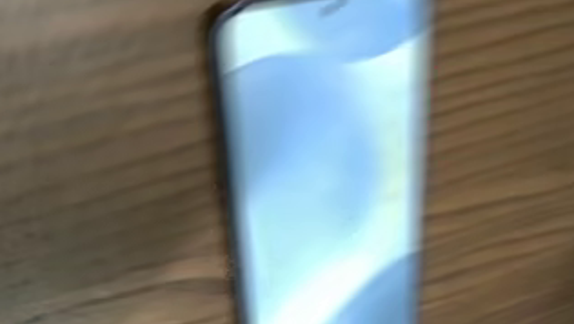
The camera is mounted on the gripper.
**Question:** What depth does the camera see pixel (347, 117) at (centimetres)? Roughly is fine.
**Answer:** 19 centimetres

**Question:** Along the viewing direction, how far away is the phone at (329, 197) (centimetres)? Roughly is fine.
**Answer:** 19 centimetres

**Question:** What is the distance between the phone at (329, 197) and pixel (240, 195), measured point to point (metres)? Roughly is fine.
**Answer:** 0.03 metres

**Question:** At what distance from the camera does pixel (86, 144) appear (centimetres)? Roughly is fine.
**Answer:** 15 centimetres

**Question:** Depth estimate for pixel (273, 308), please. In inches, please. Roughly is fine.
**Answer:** 8 inches

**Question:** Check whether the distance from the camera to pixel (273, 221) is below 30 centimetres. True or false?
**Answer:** True

